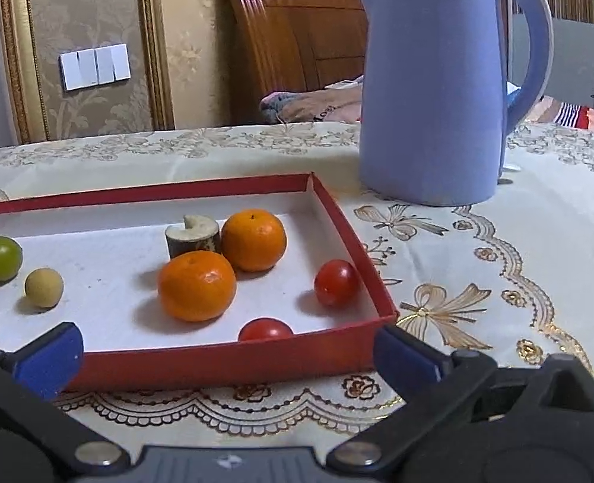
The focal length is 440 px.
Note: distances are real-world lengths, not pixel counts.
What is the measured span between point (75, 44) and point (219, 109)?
49.4cm

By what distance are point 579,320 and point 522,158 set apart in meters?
0.329

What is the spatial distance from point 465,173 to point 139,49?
914mm

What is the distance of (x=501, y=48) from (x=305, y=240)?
264 mm

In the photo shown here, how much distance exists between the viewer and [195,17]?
1.111 m

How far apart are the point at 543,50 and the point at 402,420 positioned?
1.426 feet

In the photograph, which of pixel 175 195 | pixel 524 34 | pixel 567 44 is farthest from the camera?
pixel 524 34

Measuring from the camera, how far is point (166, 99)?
108.4cm

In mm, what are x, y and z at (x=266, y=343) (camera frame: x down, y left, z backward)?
(44, 12, -187)

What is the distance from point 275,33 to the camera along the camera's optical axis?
1.202 meters

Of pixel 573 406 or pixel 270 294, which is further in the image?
pixel 270 294

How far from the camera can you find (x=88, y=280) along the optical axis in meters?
0.281

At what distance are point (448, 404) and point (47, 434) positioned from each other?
0.068m

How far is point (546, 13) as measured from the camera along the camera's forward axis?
1.120 ft

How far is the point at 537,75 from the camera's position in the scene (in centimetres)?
37.8

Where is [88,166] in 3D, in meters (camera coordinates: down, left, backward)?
(-0.092, 0.255, -0.495)

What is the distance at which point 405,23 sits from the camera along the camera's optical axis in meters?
0.346

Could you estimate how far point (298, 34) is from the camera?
1.273 meters

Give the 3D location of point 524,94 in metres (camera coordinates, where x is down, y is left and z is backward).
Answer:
(-0.143, -0.238, -0.391)

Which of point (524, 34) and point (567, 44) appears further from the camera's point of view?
point (524, 34)

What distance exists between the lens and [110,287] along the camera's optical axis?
10.78 inches

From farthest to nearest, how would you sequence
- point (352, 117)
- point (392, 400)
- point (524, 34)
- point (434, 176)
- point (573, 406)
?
1. point (524, 34)
2. point (352, 117)
3. point (434, 176)
4. point (392, 400)
5. point (573, 406)

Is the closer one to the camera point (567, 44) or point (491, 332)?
point (491, 332)
